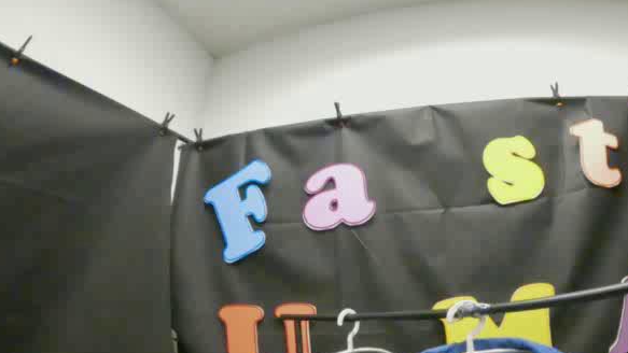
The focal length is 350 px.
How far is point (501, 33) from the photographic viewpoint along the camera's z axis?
1.638 m

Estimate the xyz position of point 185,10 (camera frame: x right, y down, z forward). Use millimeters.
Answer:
(-984, -1398, 2142)

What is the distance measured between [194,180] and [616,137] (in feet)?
4.647

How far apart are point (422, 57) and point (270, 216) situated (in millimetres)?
1406

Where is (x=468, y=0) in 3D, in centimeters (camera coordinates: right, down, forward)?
(97.8, -141.6, 190.7)

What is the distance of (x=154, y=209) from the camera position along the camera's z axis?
39.27 inches

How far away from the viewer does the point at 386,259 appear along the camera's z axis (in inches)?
33.20

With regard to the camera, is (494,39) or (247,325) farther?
(494,39)

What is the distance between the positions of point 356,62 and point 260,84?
2.132 ft

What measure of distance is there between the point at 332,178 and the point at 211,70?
79.47 inches

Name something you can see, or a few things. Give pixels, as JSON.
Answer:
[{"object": "white hanger", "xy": [470, 350]}]

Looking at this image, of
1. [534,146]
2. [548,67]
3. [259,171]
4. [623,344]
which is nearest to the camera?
[623,344]

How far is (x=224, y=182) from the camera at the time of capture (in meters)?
1.100

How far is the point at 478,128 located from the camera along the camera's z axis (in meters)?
0.965

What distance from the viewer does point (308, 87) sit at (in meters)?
2.006

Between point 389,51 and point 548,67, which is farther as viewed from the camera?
point 389,51

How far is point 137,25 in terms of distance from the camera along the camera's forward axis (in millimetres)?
1869

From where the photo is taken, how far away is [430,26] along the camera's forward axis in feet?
6.247
